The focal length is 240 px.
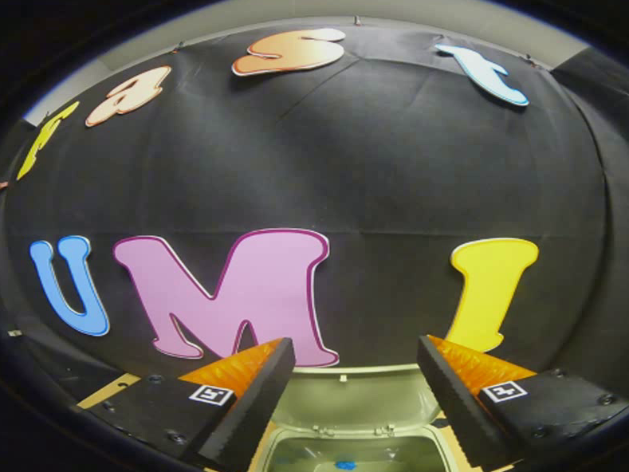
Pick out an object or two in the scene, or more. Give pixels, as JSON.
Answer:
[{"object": "pale green plastic bin", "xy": [352, 452]}]

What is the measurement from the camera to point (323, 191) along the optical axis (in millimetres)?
281

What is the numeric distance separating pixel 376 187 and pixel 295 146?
115 millimetres

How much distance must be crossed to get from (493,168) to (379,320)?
0.308 metres

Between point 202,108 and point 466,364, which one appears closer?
point 466,364

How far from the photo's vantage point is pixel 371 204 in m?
0.283

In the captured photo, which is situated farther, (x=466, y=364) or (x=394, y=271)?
(x=394, y=271)

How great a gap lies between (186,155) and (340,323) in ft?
1.118

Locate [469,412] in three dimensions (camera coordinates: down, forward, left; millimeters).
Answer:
(70, 46, -52)

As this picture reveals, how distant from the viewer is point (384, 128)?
0.265 m

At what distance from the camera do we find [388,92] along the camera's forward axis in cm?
25.4

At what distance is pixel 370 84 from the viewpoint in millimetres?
253

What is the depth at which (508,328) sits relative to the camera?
1.003 feet

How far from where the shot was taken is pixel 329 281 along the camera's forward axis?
30.2cm

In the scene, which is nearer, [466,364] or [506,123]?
[466,364]

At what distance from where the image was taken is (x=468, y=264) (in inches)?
11.41

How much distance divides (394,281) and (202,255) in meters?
0.260

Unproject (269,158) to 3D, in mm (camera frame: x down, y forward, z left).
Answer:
(-107, 275, 58)
